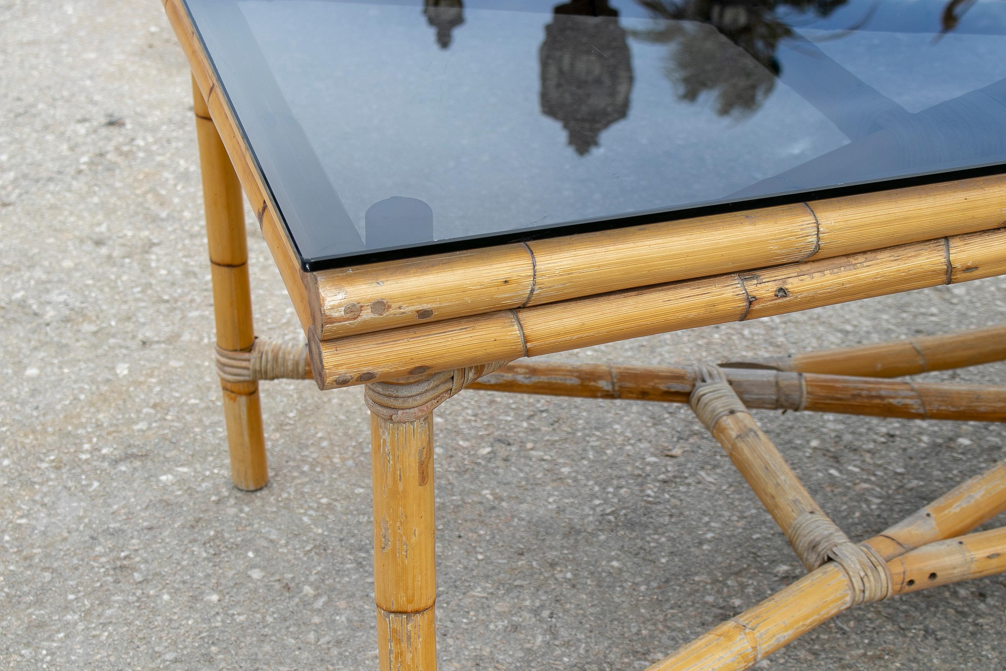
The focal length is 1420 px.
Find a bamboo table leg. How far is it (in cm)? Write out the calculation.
Position in the image: (231, 298)
Edge pixels: (192, 84), (253, 488)
Size in the image = √((253 - 192)² + (488 - 84)²) = 409 px
Actual size ≈ 49.8 cm
Distance = focal length × actual size / size in the image = 1420 × 49.8 / 409 = 172.9 cm
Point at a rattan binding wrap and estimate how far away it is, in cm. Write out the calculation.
Position in the image: (421, 391)
Edge pixels: (367, 406), (506, 363)
Size in the image = √((506 - 367)² + (406 - 363)²) = 145 px
Actual size ≈ 12.0 cm
Distance = focal length × actual size / size in the image = 1420 × 12.0 / 145 = 117.5 cm
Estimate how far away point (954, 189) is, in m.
1.237
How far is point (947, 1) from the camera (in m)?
1.673
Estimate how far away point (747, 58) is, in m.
1.550
